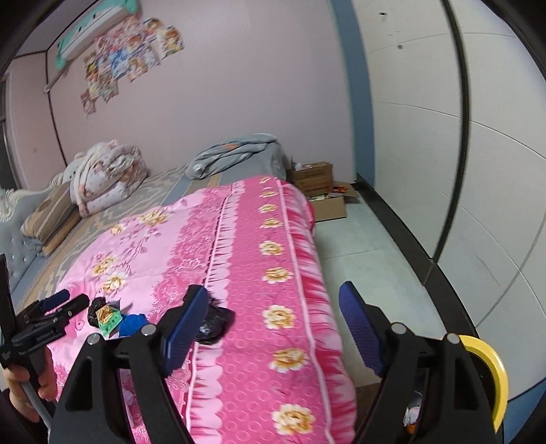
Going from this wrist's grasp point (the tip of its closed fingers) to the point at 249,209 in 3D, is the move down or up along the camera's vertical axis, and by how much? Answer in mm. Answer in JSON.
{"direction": "up", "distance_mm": 105}

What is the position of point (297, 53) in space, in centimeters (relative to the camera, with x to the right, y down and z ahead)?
(17.5, -131.6, 111.7)

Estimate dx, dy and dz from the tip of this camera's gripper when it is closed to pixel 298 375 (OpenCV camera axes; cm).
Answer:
(3.1, 15.4, 10.1)

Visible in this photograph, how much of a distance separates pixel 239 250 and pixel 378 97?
1142 mm

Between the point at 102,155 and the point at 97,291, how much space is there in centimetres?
126.4

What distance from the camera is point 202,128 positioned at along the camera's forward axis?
4.800 feet

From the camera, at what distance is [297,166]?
1.387 meters

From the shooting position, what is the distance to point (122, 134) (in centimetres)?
139.5

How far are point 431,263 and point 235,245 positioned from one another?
34.84 inches

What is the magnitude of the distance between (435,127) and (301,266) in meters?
0.758

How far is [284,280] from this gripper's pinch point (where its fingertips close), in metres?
0.258

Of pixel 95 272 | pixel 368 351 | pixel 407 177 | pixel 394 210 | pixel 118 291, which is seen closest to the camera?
pixel 368 351

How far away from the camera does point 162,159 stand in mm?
1592

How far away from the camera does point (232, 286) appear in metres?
0.381

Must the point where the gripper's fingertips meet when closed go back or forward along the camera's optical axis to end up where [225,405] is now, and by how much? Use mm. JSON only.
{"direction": "forward", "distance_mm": 69}

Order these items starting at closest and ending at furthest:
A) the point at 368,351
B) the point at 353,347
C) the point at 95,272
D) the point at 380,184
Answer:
the point at 368,351 < the point at 95,272 < the point at 353,347 < the point at 380,184

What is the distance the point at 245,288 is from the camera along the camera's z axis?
14.62 inches

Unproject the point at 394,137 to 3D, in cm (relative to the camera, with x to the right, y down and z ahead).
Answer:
(64.2, -50.4, 89.2)

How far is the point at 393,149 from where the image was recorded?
3.116ft

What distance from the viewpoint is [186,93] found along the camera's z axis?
127.1cm

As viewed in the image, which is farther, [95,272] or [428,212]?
[428,212]

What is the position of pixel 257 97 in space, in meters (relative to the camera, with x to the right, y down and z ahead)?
(-0.118, -1.011, 1.337)

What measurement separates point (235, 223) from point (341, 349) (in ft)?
1.325

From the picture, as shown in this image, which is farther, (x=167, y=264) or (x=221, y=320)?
(x=167, y=264)

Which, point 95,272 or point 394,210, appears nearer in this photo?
point 95,272

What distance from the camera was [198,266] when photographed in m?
0.445

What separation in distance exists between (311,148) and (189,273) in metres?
1.459
